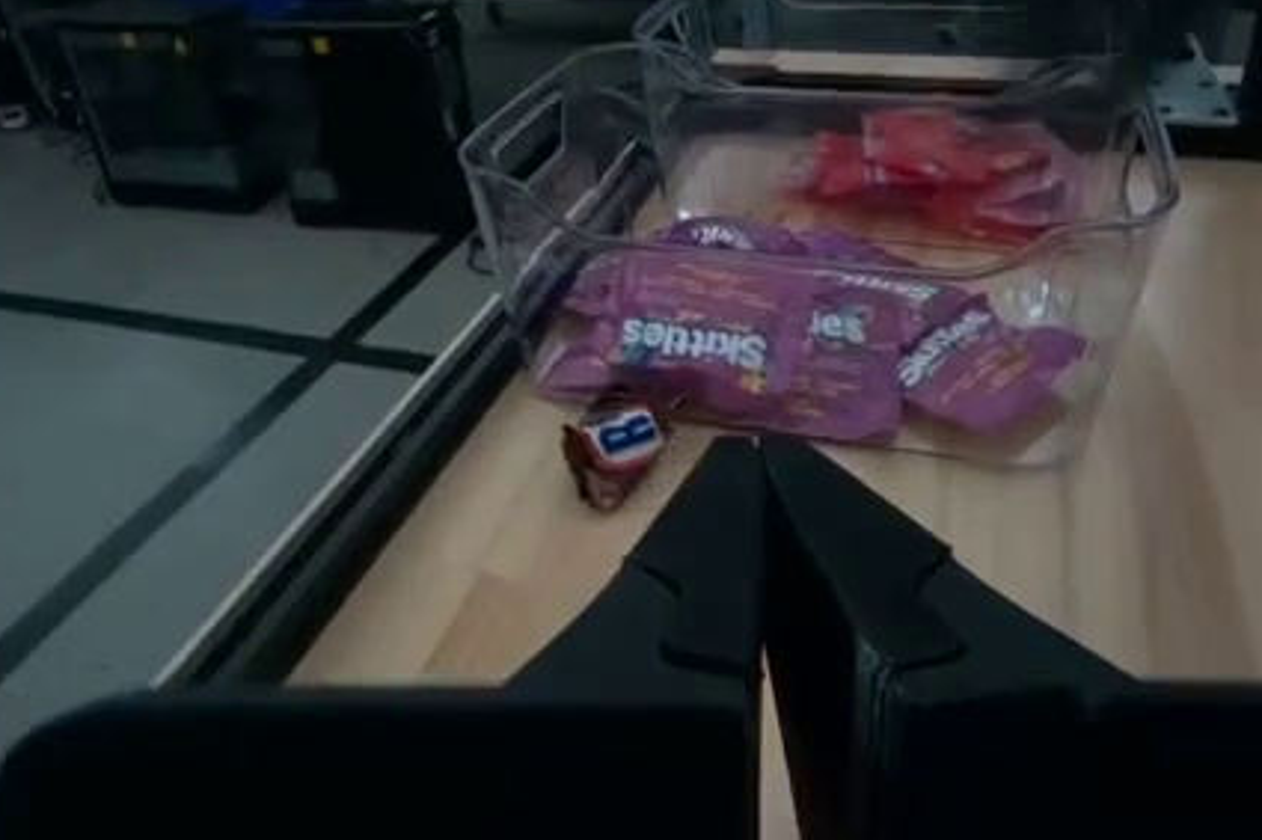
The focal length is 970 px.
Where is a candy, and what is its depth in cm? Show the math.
Location: (981, 369)
Edge pixels: (923, 339), (1054, 396)
Size in the image = √((1054 - 923)² + (396 - 339)²) = 143 px
True size ≈ 5.4 cm
Distance from the camera = focal length × true size / size in the image = 970 × 5.4 / 143 = 36.6 cm
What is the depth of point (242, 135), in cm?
257.9
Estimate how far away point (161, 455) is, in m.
1.72
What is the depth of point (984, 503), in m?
0.34
